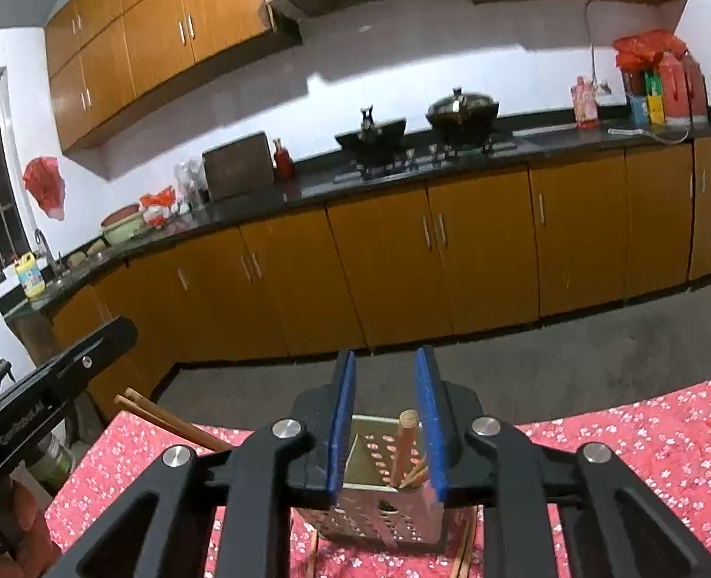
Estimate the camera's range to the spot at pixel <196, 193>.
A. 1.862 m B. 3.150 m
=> A
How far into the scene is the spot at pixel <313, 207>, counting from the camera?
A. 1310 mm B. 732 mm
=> A
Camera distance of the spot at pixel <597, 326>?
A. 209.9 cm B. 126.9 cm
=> B
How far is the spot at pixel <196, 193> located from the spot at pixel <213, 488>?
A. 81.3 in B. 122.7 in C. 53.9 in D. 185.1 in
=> A
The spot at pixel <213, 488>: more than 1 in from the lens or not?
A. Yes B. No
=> A
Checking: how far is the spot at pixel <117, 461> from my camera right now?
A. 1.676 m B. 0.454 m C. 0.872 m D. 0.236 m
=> B
